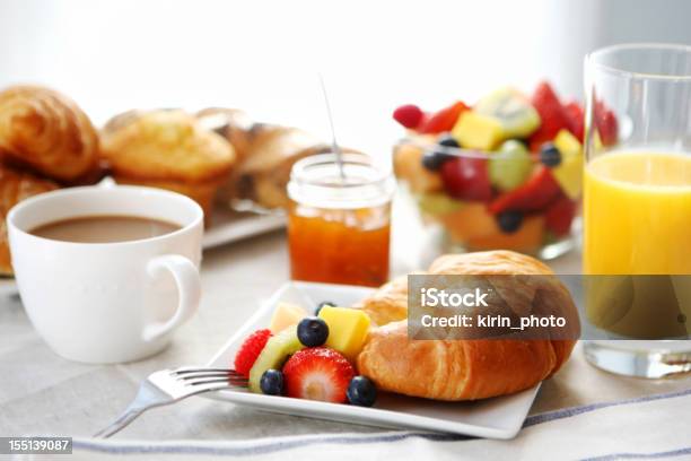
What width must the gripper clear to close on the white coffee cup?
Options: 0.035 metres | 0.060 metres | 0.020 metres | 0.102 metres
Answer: 0.102 metres
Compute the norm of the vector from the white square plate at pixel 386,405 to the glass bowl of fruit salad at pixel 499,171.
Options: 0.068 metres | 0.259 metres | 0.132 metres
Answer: 0.259 metres
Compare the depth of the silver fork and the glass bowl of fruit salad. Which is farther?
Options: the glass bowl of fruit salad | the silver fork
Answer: the glass bowl of fruit salad
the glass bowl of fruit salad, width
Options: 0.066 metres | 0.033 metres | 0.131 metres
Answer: 0.131 metres
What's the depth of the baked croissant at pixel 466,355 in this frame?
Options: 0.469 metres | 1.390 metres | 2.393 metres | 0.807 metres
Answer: 0.807 metres
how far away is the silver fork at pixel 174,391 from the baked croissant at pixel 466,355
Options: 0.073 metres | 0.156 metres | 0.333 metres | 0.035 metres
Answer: 0.156 metres
